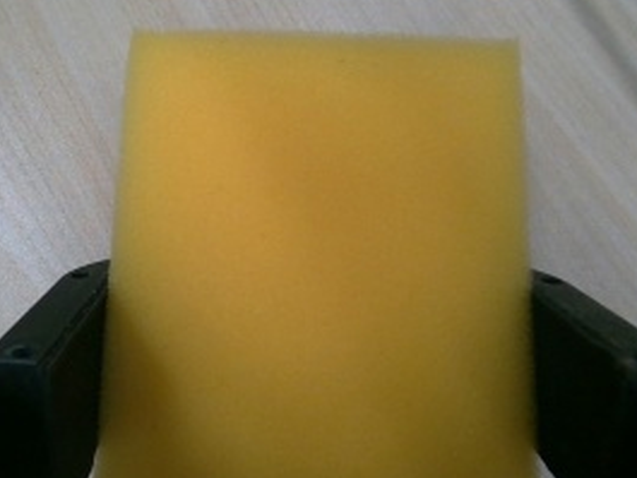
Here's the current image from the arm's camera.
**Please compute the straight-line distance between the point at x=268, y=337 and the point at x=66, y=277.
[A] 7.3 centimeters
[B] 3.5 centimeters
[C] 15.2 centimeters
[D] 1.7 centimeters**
[B] 3.5 centimeters

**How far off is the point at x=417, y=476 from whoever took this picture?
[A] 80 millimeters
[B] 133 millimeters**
[A] 80 millimeters

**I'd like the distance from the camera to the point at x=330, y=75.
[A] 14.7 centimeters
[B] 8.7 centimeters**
[B] 8.7 centimeters

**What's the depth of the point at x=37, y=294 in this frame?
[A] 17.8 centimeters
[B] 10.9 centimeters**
[B] 10.9 centimeters

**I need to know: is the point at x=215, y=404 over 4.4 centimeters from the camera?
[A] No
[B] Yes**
[B] Yes

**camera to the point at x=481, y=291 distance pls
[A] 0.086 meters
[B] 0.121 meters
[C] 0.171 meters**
[A] 0.086 meters

